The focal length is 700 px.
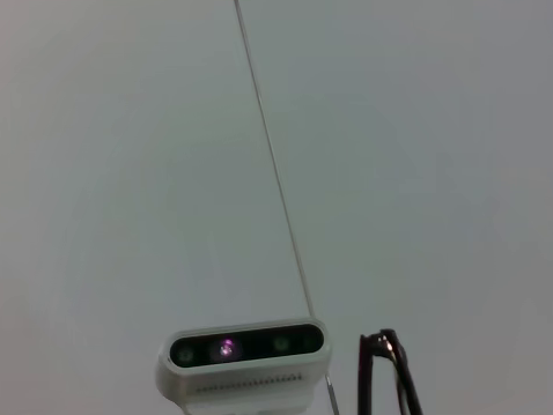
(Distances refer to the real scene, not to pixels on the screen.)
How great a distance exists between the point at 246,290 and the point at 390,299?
0.158 metres

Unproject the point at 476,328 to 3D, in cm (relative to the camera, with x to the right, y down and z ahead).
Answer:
(21.8, 13.3, 77.4)

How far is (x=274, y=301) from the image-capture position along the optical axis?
76.3cm

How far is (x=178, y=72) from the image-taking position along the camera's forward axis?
30.35 inches

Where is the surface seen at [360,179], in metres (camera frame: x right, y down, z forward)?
(0.092, -0.031, 0.774)

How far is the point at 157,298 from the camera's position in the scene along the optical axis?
758 millimetres

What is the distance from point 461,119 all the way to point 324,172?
0.529ft

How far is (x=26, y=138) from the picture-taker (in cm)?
76.4

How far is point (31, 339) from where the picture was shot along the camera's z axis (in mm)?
752

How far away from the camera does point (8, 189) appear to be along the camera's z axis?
2.496 ft

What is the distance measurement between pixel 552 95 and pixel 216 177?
0.380 metres

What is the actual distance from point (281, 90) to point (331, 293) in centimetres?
22.9

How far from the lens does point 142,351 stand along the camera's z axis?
2.477 feet

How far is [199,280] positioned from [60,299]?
152 mm

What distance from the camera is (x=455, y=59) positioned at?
2.572 feet

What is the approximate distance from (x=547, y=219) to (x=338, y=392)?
299 millimetres

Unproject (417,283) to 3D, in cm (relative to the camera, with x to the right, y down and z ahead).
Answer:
(15.4, 8.4, 77.2)

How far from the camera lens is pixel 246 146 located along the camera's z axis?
770 mm
